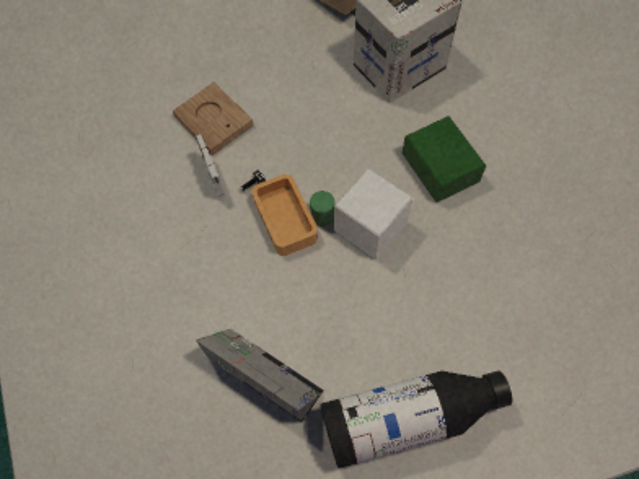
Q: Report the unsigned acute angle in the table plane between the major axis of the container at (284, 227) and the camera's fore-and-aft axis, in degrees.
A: Roughly 21 degrees.
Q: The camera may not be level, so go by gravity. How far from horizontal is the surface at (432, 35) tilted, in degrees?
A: Roughly 90 degrees.
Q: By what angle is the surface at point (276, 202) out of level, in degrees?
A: Roughly 0 degrees.
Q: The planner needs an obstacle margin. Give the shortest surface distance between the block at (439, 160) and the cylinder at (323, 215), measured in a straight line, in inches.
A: Roughly 4 inches.
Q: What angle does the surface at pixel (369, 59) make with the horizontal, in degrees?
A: Roughly 90 degrees.
